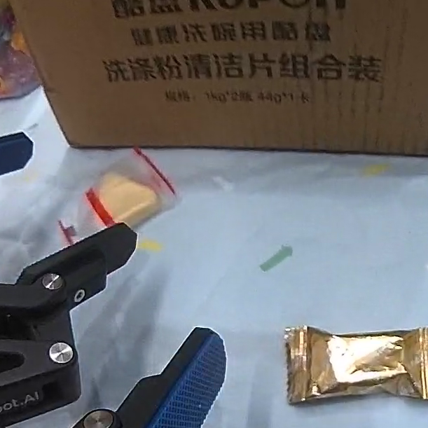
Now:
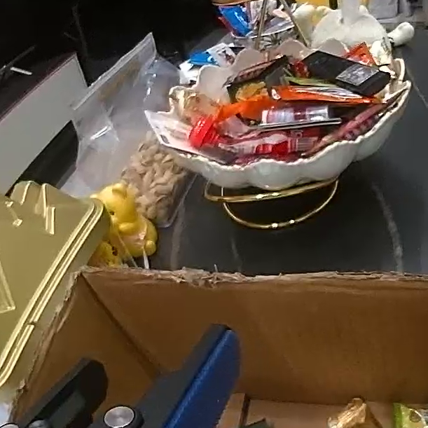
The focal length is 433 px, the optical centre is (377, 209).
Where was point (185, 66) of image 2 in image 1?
out of view
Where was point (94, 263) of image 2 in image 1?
out of view
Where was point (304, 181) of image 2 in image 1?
out of view
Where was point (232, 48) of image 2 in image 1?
out of view
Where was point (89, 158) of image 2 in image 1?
out of view
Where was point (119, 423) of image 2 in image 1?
on the gripper
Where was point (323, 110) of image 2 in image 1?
out of view
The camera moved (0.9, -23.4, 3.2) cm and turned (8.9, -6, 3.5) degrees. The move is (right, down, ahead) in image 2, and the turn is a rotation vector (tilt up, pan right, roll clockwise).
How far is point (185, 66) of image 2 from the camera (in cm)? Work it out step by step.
Match in image 1: out of view, so can't triangulate
Estimated depth ≈ 64.4 cm
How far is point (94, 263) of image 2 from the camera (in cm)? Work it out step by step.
Match in image 1: out of view, so can't triangulate
Estimated depth ≈ 32.1 cm
